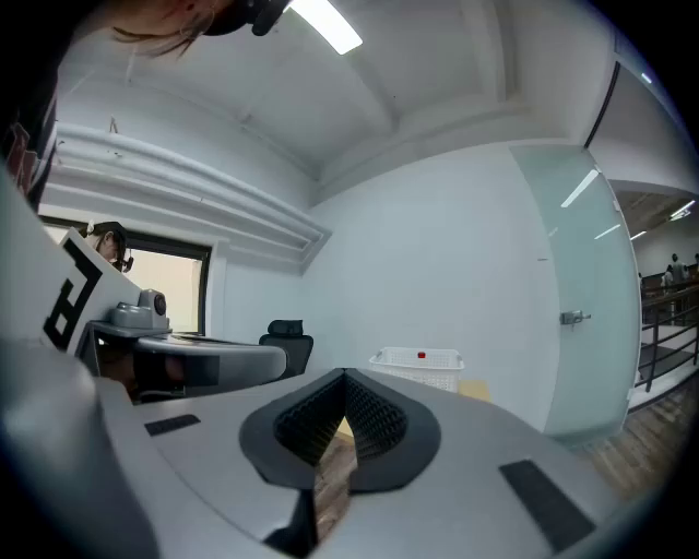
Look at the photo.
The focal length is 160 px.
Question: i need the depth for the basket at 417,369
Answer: The basket at 417,369 sits about 52.1 cm away.

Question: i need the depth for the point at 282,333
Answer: The point at 282,333 sits about 140.8 cm away.

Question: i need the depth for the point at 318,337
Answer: The point at 318,337 sits about 177.9 cm away.

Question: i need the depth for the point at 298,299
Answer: The point at 298,299 sits about 193.9 cm away.

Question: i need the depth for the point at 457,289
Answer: The point at 457,289 sits about 108.6 cm away.

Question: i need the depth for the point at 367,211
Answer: The point at 367,211 sits about 156.5 cm away.

